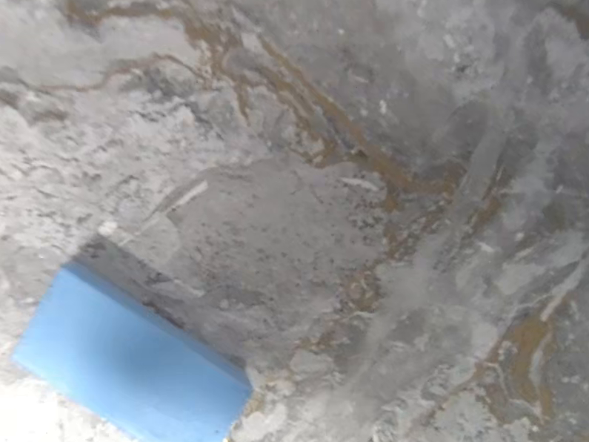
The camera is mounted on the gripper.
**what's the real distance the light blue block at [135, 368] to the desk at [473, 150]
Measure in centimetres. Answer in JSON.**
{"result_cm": 11.0}

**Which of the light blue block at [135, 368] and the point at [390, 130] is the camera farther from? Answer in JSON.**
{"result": "point at [390, 130]"}

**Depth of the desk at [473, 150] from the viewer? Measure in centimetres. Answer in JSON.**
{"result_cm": 16.1}

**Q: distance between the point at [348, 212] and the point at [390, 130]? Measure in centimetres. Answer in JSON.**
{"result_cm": 2.4}

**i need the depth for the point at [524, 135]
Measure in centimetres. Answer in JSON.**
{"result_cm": 16.4}

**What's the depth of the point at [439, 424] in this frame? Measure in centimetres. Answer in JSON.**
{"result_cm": 15.9}

